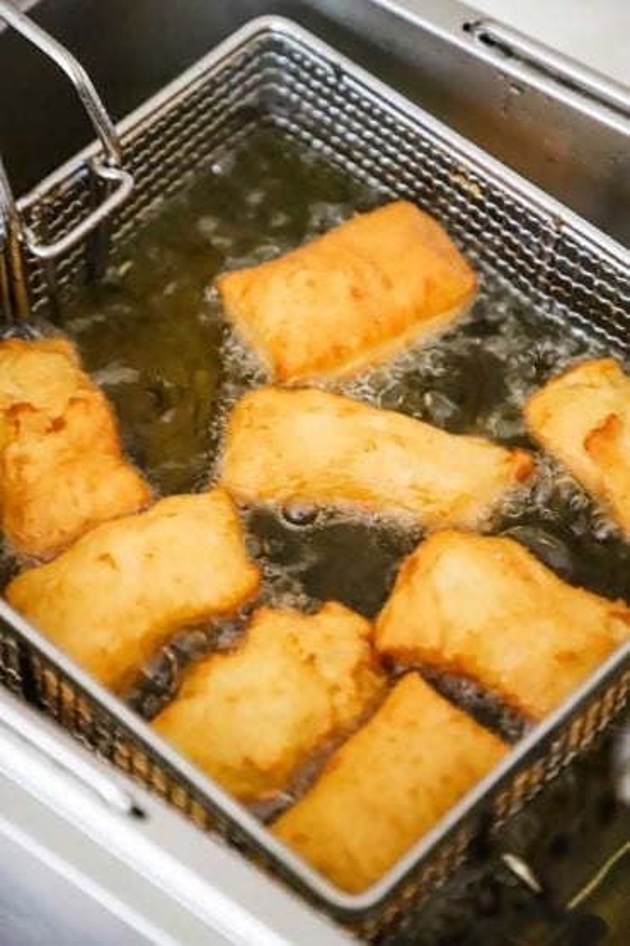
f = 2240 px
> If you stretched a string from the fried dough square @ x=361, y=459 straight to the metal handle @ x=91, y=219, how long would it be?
About 133 millimetres.
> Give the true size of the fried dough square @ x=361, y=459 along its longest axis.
I'd guess 107 millimetres.
